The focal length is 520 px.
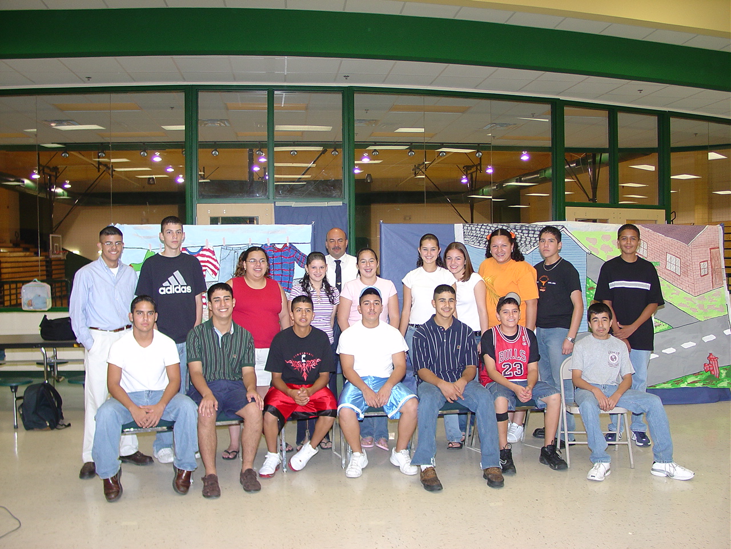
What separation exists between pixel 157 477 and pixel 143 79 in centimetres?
461

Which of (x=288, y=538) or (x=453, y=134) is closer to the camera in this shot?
(x=288, y=538)

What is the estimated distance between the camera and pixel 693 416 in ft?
16.3

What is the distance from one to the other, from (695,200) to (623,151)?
1.43 m

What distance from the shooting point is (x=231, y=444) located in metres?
4.00

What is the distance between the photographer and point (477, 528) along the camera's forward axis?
9.28 feet

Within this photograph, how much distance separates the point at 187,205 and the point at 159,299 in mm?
2733

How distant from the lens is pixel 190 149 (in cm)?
634

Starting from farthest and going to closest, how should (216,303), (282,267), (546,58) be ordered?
(546,58) → (282,267) → (216,303)

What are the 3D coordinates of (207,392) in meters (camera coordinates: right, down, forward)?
(-1.04, 0.77, 3.44)

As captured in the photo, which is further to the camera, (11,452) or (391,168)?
(391,168)

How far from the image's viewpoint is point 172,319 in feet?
12.6

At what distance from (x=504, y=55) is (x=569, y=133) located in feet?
6.71

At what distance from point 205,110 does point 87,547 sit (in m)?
5.08

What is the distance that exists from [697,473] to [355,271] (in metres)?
2.88

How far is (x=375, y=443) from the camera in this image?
4.21 meters

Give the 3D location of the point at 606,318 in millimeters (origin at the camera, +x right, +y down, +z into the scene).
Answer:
(1742, 320, 3793)

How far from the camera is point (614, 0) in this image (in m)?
5.23

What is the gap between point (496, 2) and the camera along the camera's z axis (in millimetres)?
4965

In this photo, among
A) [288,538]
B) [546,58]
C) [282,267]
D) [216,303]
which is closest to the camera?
[288,538]

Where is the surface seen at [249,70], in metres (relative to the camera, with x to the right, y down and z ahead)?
(-1.31, -2.30, 5.90)

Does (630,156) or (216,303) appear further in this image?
(630,156)

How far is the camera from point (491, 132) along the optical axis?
6.98 meters
